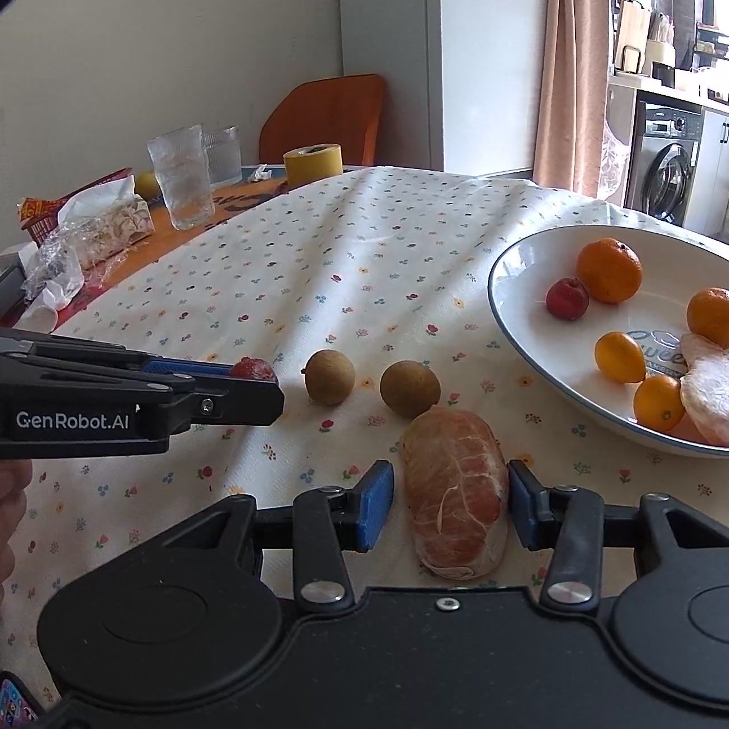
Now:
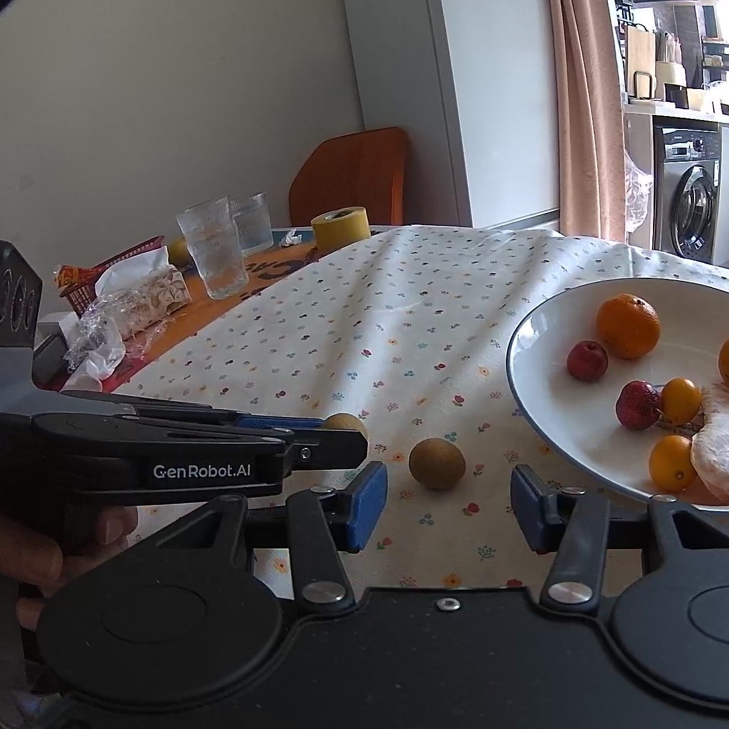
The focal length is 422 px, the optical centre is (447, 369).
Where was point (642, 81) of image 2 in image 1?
[631, 56]
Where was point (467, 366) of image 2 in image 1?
[442, 297]
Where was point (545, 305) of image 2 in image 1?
[527, 240]
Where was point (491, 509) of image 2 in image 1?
hidden
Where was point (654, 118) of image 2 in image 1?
[638, 93]
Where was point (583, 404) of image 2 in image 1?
[563, 341]
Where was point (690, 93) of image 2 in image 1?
[678, 74]
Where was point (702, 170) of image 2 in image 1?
[680, 149]
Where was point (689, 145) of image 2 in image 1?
[671, 124]
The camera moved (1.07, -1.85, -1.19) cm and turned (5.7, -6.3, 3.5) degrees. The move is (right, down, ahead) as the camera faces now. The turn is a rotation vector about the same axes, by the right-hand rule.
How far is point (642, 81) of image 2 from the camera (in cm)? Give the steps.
Match in image 1: (631, 56)
Lens distortion: too large to triangulate
Estimated depth ≈ 124.5 cm
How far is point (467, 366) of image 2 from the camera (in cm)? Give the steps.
Match in image 1: (442, 297)
Lens distortion: small
Without the rotation = (442, 297) rotated by (-5.7, 6.3, -3.5) degrees = (485, 338)
Disparity in y = 338 - 366 = -28 px
Pixels from centre = 338 - 369 = -31 px
Depth = (focal length × move down - pixels from centre × move ahead) / disparity = (422 × (-1.85) - (-31) × (-1.19)) / (-28) = (-780.7 - 36.89) / (-28) = -817.59 / (-28) = 29.2 cm
